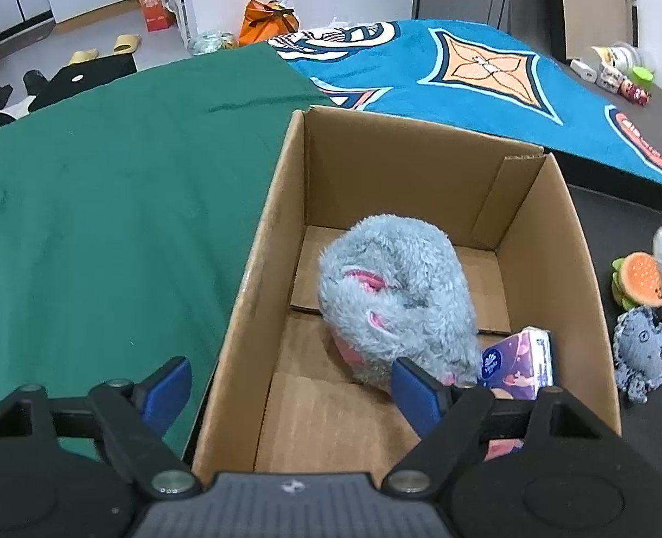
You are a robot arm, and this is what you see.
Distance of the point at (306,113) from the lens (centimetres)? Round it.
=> From the lens, the point at (306,113) is about 21 centimetres away.
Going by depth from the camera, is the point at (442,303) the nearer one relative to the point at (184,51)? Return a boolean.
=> true
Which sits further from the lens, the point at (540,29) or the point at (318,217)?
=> Between the point at (318,217) and the point at (540,29), the object deeper in the scene is the point at (540,29).
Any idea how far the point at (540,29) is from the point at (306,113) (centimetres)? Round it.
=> The distance of the point at (540,29) from the point at (306,113) is about 67 centimetres.
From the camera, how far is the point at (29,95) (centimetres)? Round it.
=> The point at (29,95) lies at roughly 125 centimetres from the camera.
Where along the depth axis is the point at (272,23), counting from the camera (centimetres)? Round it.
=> Looking through the camera, the point at (272,23) is about 110 centimetres away.
